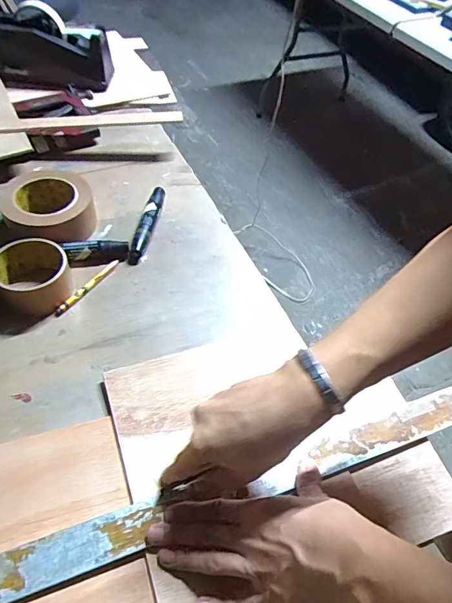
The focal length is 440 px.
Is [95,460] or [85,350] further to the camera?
[85,350]

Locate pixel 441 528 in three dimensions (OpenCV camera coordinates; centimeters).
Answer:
(20.0, 21.1, 40.2)

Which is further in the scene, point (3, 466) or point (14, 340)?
point (14, 340)

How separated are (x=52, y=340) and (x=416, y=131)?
2419 millimetres

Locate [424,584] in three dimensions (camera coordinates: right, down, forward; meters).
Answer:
(0.116, 0.165, 0.254)

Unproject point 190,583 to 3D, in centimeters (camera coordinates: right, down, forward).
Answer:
(-2.9, 22.9, 35.8)

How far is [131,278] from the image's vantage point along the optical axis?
57.4 cm

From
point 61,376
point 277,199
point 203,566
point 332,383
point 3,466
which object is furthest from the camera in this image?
point 277,199

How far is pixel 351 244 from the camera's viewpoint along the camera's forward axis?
1.754 m

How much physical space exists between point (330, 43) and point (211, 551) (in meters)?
2.491

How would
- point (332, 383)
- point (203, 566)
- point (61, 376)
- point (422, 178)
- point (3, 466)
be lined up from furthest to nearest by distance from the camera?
1. point (422, 178)
2. point (61, 376)
3. point (3, 466)
4. point (203, 566)
5. point (332, 383)

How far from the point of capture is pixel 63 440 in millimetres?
431

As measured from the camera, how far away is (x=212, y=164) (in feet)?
6.604

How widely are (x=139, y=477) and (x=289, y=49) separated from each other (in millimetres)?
2242

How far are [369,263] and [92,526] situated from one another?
4.909 ft

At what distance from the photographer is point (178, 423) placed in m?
0.445

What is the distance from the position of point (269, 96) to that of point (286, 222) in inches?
36.55

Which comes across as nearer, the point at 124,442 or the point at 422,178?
the point at 124,442

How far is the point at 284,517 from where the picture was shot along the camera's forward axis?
334 millimetres

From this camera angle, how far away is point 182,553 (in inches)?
14.26

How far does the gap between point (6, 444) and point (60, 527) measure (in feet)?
0.319

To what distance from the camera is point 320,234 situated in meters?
1.770

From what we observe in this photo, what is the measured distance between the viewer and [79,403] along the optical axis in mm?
462
